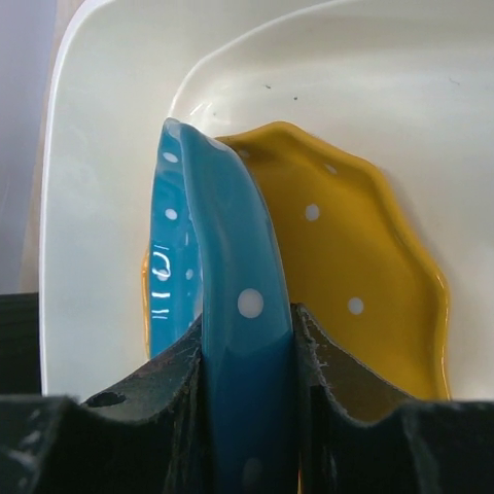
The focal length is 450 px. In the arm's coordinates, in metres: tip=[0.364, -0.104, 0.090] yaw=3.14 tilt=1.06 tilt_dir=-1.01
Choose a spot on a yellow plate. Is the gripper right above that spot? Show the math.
Yellow plate: pixel (364, 278)
Spot straight below the gripper: (352, 295)
Offset right in the image ≈ 0.005 m
Offset up in the image ≈ 0.007 m
Image right, in the arm's axes = (cos(yaw), sin(yaw)) = (cos(3.14), sin(3.14)) = (-1.000, 0.002)
Image up, in the arm's axes = (-sin(yaw), cos(yaw)) = (-0.002, -1.000)
Move = offset right × image right + offset up × image up = 0.005 × (-1.000, 0.002) + 0.007 × (-0.002, -1.000) = (-0.005, -0.007) m
New position = tip + move = (0.364, -0.104) + (-0.005, -0.007) = (0.359, -0.111) m
Distance to move = √((-0.005)² + (-0.007)²) = 0.009 m
Lined up (within 0.02 m)? 0.009 < 0.02, so yes
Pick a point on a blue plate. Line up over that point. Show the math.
Blue plate: pixel (213, 237)
Spot straight below the gripper: (352, 295)
Offset right in the image ≈ 0.020 m (as if seen from straight overhead; perspective puts the point's pixel left of the landing spot)
Offset up in the image ≈ 0.025 m
Image right, in the arm's axes = (cos(yaw), sin(yaw)) = (cos(3.14), sin(3.14)) = (-1.000, 0.002)
Image up, in the arm's axes = (-sin(yaw), cos(yaw)) = (-0.002, -1.000)
Move = offset right × image right + offset up × image up = 0.020 × (-1.000, 0.002) + 0.025 × (-0.002, -1.000) = (-0.020, -0.025) m
New position = tip + move = (0.364, -0.104) + (-0.020, -0.025) = (0.344, -0.129) m
Distance to move = √((-0.020)² + (-0.025)²) = 0.032 m
Already lined up (within 0.02 m)? 0.032 ≥ 0.02, so no
